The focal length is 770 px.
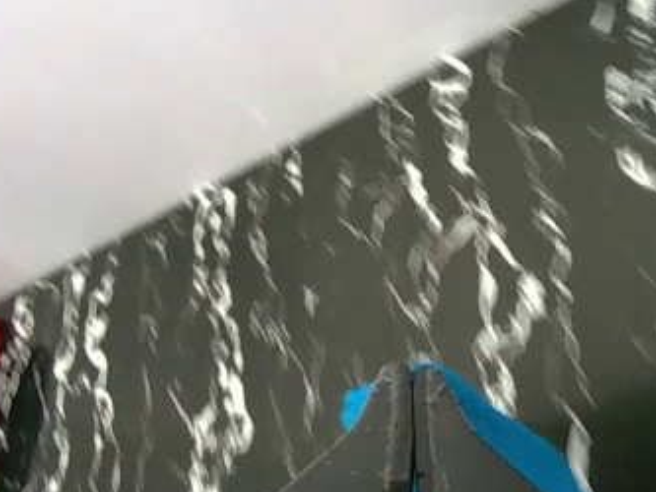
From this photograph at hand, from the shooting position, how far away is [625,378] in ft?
1.21

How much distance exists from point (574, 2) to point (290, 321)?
27.4 cm

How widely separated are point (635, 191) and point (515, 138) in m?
0.09

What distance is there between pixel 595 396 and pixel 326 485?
319mm

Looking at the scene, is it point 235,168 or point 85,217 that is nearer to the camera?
point 235,168

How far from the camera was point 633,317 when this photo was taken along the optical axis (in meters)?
0.38

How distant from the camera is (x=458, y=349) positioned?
1.426 feet

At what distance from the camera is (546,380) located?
39.3 centimetres

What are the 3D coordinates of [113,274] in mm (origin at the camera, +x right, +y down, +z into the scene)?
(-177, 25, 667)

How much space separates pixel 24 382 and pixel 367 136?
1.239 feet

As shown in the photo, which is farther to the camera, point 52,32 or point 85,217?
point 85,217

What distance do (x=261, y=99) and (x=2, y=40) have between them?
0.521 ft

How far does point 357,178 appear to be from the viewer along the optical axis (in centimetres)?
53.2

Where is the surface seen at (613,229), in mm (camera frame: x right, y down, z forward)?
(153, -9, 401)

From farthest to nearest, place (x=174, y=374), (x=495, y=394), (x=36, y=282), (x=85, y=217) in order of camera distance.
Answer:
(x=36, y=282) > (x=85, y=217) > (x=174, y=374) > (x=495, y=394)

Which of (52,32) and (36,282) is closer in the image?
(52,32)

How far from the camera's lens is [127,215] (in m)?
0.66

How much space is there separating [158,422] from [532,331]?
29.3 cm

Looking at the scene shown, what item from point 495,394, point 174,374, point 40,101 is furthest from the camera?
point 174,374

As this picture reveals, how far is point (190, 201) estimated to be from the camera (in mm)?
638

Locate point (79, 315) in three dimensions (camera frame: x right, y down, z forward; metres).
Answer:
(-0.207, 0.060, 0.674)

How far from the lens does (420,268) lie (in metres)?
0.47

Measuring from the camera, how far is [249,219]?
586 millimetres
